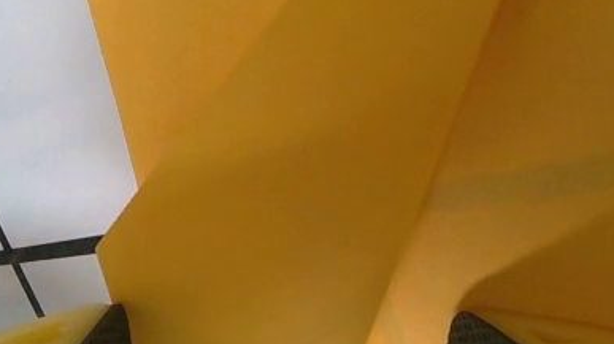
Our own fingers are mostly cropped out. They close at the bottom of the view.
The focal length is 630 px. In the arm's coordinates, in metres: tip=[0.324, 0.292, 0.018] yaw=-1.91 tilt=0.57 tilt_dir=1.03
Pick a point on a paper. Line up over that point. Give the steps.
Paper: at (489, 86)
Where the gripper would land: (324, 305)
Offset right in the image ≈ 0.022 m
Offset up in the image ≈ 0.040 m
Image right, in the arm's axes = (cos(yaw), sin(yaw)) = (cos(-1.91), sin(-1.91)) = (-0.333, -0.943)
Image up, in the arm's axes = (-sin(yaw), cos(yaw)) = (0.943, -0.333)
Move = offset right * image right + offset up * image up = 0.022 * (-0.333, -0.943) + 0.040 * (0.943, -0.333) = (0.030, -0.034) m
Target = tip + move = (0.324, 0.292) + (0.030, -0.034) = (0.354, 0.258) m
Length of the move = sqrt(0.030^2 + (-0.034)^2) = 0.045 m
Lined up to begin with (within 0.02 m)? 0.045 >= 0.02, so no
